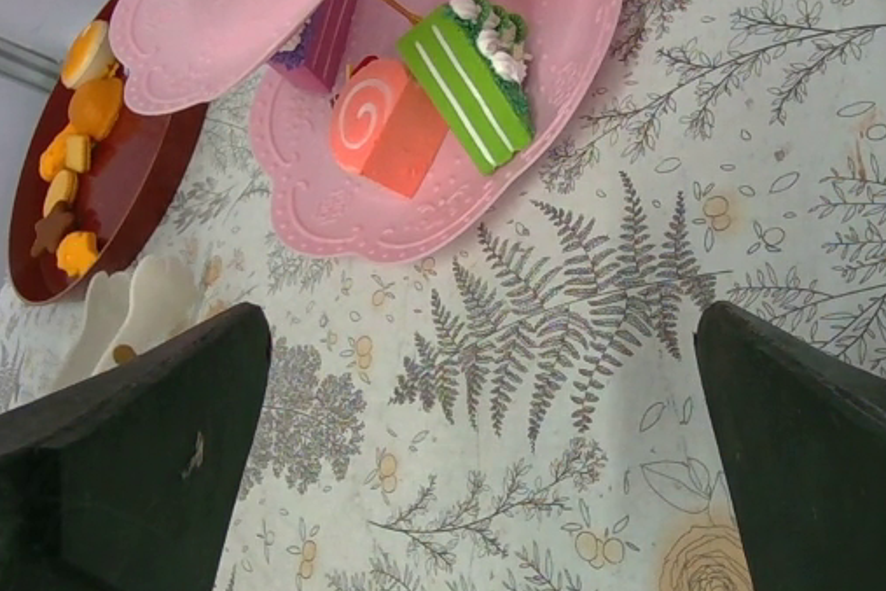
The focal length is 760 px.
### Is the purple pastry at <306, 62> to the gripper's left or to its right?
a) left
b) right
a) left

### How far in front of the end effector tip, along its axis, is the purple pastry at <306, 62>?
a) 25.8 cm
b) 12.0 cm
a) 25.8 cm

